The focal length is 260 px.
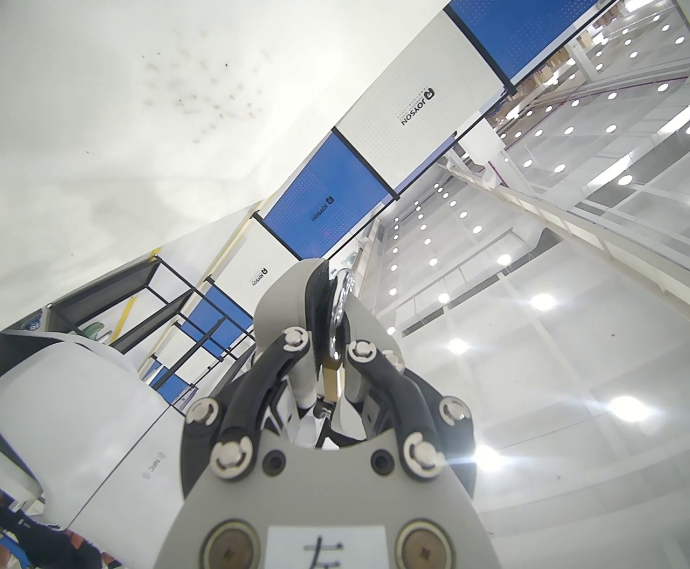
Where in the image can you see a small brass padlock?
(330, 373)

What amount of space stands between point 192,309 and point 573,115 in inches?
521.74

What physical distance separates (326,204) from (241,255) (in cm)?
178.7

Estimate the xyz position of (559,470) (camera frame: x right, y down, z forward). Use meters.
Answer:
(4.598, 3.779, 4.864)

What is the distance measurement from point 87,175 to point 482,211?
11.651 metres

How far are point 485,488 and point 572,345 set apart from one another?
3.880 metres

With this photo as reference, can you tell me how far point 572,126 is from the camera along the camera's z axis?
8.115 meters

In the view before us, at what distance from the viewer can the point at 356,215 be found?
3.289 metres

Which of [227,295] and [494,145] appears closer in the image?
[227,295]

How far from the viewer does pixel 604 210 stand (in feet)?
20.545

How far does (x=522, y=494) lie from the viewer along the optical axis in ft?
16.532

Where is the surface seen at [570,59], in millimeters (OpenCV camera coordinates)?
(8209, -7960, 7956)

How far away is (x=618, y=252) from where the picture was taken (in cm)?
530.9

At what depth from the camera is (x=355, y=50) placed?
0.303 metres

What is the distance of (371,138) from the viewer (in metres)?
2.801

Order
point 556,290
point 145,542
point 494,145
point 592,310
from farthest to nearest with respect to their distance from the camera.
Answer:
point 494,145, point 556,290, point 592,310, point 145,542

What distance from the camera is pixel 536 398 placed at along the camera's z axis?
5795mm

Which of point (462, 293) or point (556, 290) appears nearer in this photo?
point (556, 290)
